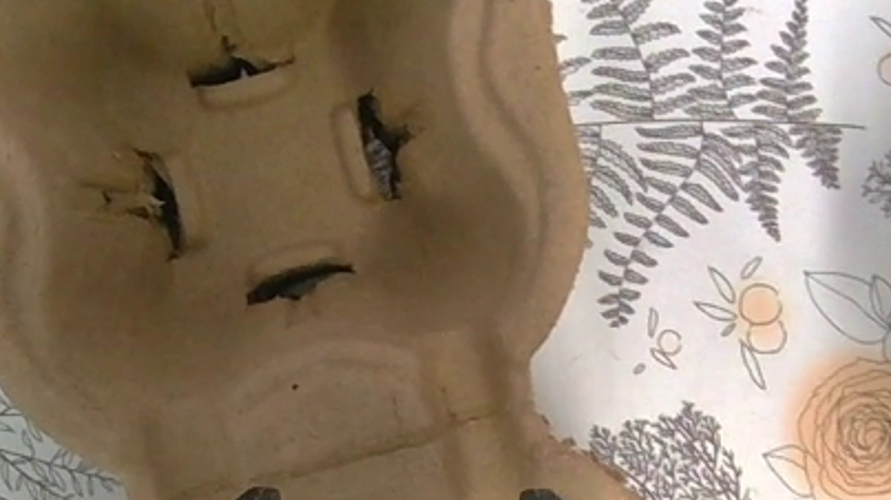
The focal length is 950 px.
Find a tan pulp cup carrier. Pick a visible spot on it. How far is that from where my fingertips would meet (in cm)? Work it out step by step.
Where the fingertips would meet: at (404, 497), depth ≈ 14.9 cm
Tan pulp cup carrier: at (222, 51), depth ≈ 18.1 cm
Ahead = object depth − fingertip depth = 18.1 − 14.9 = 3.2 cm
Right of the fingertips ≈ -3.5 cm
Down from the fingertips ≈ -8.1 cm
Straight-line distance = √(ahead² + right² + down²) = √(3.2² + (-3.5)² + (-8.1)²) = 9.4 cm
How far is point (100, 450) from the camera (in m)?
0.154
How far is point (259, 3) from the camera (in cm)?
17.2
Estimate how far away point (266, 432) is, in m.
0.154
